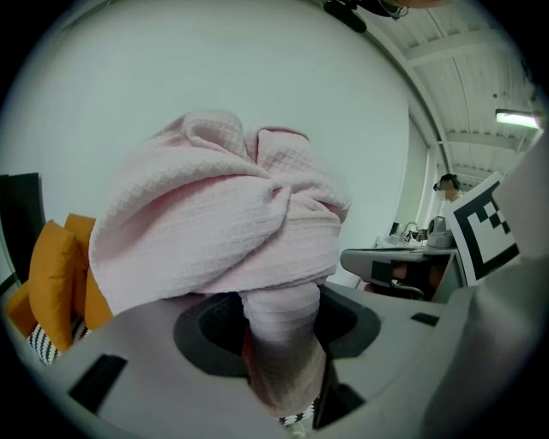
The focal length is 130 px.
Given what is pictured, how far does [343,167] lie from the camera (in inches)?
26.50

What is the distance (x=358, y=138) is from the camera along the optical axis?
652mm

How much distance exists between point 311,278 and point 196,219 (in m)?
0.07

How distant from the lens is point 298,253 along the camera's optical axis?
0.07 m

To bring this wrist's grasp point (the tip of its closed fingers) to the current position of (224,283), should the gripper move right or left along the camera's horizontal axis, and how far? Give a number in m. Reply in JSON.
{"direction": "left", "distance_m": 0.034}

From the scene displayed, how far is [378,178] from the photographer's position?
0.80m

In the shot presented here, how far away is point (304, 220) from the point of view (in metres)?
0.07

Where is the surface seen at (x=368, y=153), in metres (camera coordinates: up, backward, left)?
(0.435, -0.708, -0.618)

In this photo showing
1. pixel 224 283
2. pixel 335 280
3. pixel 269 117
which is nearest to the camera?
pixel 224 283

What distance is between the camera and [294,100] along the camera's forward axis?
1.625 ft

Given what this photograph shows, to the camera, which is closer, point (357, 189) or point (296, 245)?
point (296, 245)

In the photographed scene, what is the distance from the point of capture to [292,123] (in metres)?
0.53

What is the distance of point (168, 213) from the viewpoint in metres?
0.06

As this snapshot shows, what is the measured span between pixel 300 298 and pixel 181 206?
0.269 ft

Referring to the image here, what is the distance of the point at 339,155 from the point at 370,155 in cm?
30.3

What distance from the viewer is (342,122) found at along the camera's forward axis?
1.950 ft

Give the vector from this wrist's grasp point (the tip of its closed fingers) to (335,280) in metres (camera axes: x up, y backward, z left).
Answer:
(-0.452, -0.823, -0.473)

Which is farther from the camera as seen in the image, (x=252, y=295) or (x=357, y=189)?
(x=357, y=189)

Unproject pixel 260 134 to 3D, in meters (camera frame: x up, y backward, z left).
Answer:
(0.063, -0.086, 0.012)

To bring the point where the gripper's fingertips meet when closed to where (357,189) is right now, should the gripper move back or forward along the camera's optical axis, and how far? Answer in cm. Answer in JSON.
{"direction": "forward", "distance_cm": 63.8}

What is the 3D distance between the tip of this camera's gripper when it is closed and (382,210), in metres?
1.19

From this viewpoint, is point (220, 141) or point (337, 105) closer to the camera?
point (220, 141)

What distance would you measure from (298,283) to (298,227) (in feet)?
0.10

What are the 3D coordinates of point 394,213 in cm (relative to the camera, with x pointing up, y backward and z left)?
(5.2, -99.4, -113.7)

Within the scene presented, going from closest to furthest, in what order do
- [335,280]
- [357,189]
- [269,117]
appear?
1. [269,117]
2. [357,189]
3. [335,280]

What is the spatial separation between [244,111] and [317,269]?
0.64m

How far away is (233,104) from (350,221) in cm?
92.9
